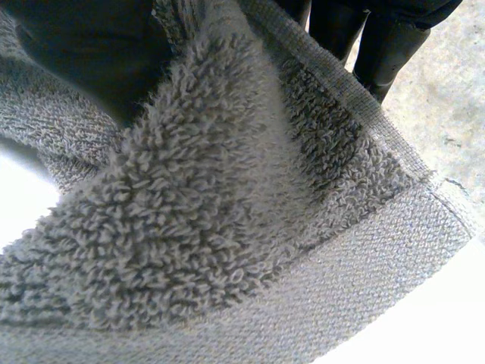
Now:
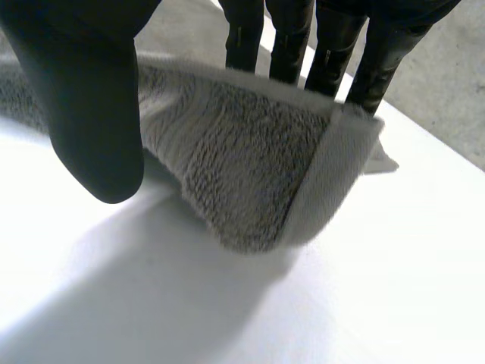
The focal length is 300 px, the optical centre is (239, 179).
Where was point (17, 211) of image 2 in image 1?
out of view
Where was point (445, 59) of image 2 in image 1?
[417, 111]
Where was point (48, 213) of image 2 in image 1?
out of view
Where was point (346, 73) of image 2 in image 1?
hidden
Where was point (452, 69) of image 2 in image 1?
[422, 121]
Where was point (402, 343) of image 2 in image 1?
out of view
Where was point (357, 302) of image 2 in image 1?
out of view
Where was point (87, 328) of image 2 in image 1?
out of view
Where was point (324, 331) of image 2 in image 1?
out of view
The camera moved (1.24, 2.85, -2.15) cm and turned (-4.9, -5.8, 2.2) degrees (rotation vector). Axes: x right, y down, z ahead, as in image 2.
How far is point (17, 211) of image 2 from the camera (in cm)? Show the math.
Match in image 1: out of view, so can't triangulate
Estimated depth ≈ 20.1 cm
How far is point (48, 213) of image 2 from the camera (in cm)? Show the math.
Match in image 1: out of view, so can't triangulate
Estimated depth ≈ 20.6 cm
